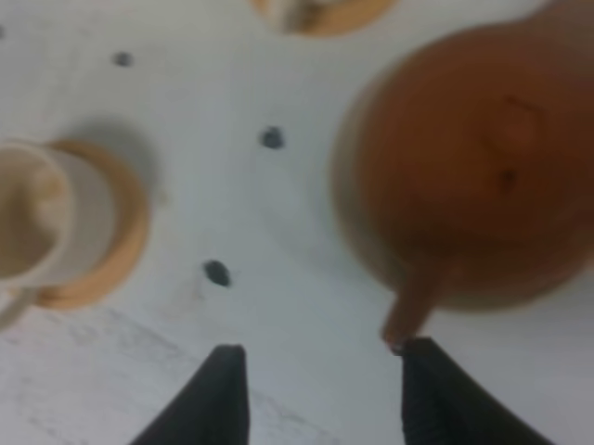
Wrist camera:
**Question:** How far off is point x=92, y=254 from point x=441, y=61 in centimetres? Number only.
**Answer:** 14.9

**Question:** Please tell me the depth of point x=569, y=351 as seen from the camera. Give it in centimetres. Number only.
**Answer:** 21.5

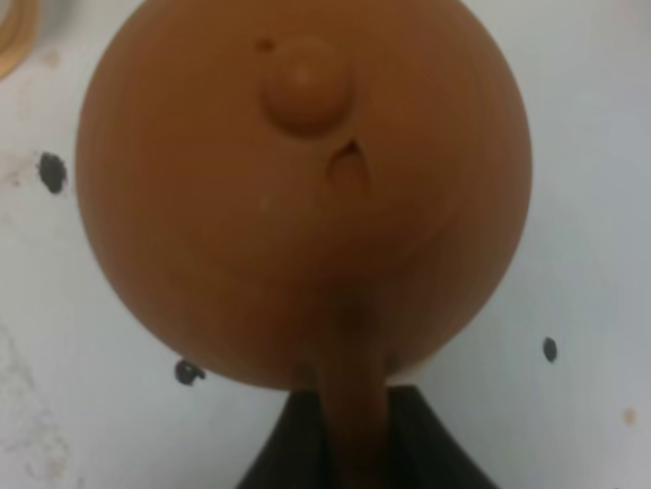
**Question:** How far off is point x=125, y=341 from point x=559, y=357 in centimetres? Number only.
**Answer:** 18.8

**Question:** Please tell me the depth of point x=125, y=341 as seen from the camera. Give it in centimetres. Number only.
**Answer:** 23.3

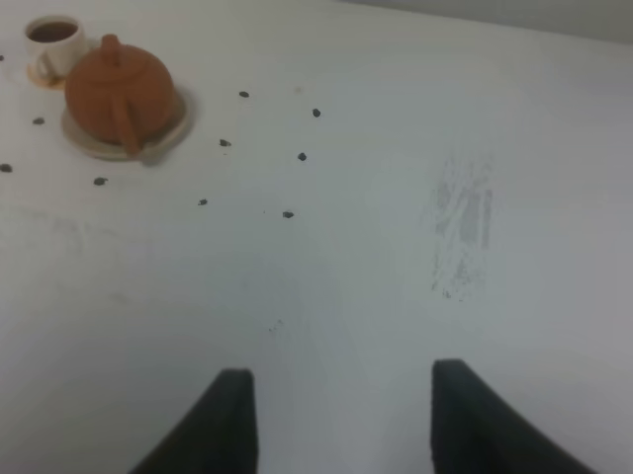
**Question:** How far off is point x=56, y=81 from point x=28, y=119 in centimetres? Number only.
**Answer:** 5.6

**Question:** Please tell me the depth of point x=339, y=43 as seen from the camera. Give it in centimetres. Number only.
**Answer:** 63.6

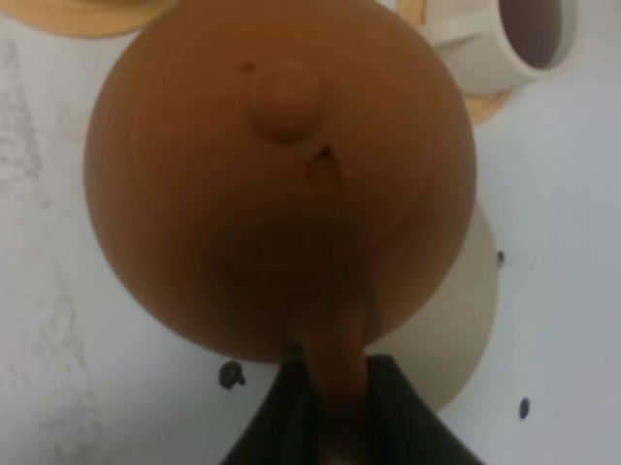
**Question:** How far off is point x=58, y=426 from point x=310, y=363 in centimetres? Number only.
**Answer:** 10.7

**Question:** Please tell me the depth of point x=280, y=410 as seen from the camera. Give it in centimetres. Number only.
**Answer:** 9.4

